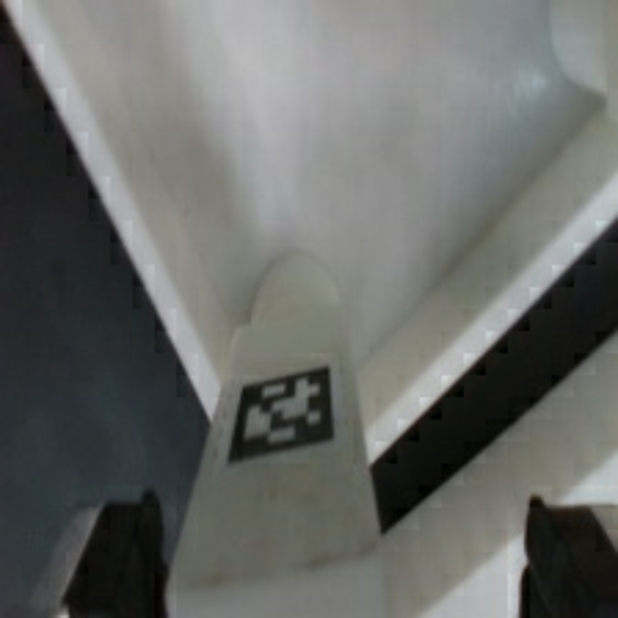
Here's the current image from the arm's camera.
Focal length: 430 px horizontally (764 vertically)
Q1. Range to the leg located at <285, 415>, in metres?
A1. 0.088 metres.

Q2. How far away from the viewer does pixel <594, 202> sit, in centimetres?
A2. 12.4 centimetres.

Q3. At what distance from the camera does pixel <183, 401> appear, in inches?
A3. 6.3 inches.

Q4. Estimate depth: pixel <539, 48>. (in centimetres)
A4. 13.9 centimetres.

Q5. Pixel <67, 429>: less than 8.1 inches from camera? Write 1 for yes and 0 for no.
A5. 1

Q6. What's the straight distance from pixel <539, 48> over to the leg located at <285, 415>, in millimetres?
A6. 110 millimetres.

